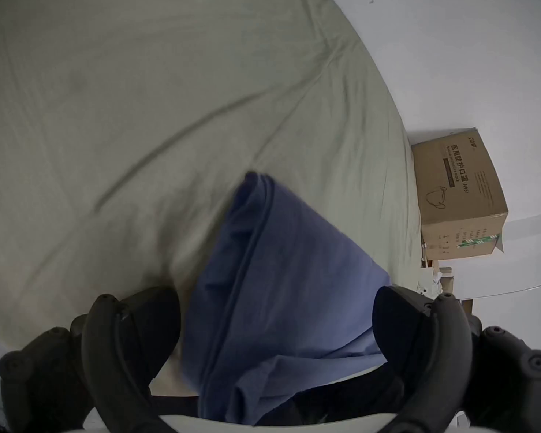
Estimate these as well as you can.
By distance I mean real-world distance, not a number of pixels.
A straight line from point x=180, y=297 to point x=428, y=199 would be 1185 mm long.
Measured from the camera, point x=180, y=297 is 94 mm away.
In the depth comparison of point x=305, y=107 and point x=149, y=235, the closer one is point x=149, y=235.
The photo places point x=148, y=50 at a depth of 83 mm.
The extra depth of point x=403, y=169 over point x=244, y=194 is 470 mm.
The camera's distance to point x=428, y=199 comes out to 888 mm.
